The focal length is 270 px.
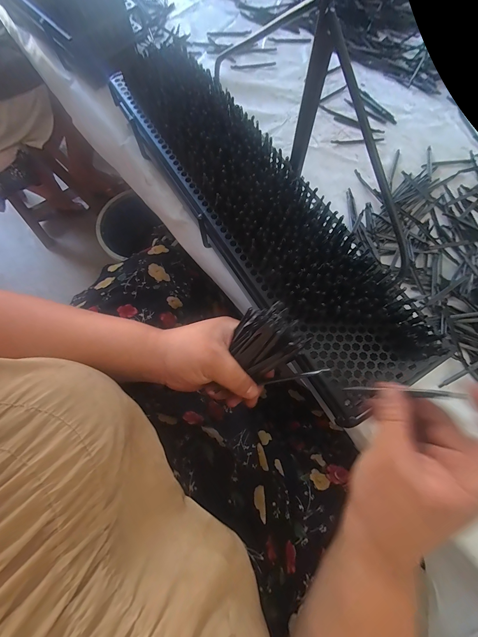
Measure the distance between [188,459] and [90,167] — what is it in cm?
112.7

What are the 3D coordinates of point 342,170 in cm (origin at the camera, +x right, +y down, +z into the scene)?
(18.5, -26.3, 47.6)

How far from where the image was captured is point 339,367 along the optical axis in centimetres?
28.7

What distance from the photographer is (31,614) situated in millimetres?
125

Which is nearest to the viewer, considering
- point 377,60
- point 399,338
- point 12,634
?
point 12,634

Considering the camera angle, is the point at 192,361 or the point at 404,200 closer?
the point at 192,361

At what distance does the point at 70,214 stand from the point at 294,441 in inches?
42.89

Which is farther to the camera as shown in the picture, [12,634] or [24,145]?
[24,145]

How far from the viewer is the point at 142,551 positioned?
19.1cm

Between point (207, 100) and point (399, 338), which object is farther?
point (207, 100)

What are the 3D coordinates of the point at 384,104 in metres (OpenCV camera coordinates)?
(0.289, -0.425, 0.531)

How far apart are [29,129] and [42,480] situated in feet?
2.92

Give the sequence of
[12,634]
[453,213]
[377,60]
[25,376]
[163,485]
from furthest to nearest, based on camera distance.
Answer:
[377,60] → [453,213] → [163,485] → [25,376] → [12,634]

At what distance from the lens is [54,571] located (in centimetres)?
14.0

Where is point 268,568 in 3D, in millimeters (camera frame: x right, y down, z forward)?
(31, 266, 284)

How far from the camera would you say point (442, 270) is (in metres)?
0.40

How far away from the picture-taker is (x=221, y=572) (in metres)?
0.19

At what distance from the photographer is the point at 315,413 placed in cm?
61.8

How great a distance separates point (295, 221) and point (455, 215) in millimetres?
318

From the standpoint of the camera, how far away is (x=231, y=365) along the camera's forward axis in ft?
0.80

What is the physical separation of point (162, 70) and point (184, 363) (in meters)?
0.44

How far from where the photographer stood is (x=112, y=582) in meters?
0.16

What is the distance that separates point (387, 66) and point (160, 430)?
2.666 feet
